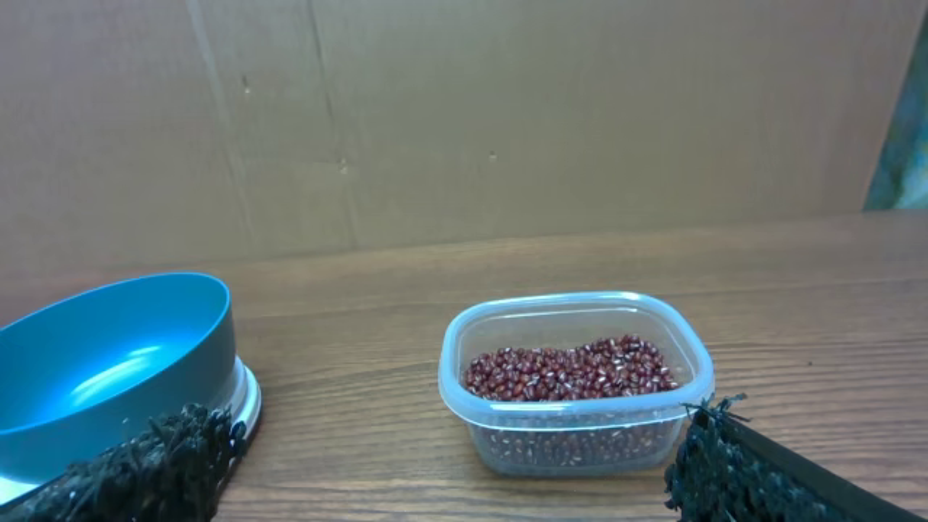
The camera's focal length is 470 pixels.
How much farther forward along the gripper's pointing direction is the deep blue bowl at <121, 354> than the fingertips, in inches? 9.1 in
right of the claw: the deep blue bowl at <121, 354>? no
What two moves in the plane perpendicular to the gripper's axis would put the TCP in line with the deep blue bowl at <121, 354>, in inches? 10.7 in left, then 6.0 in down
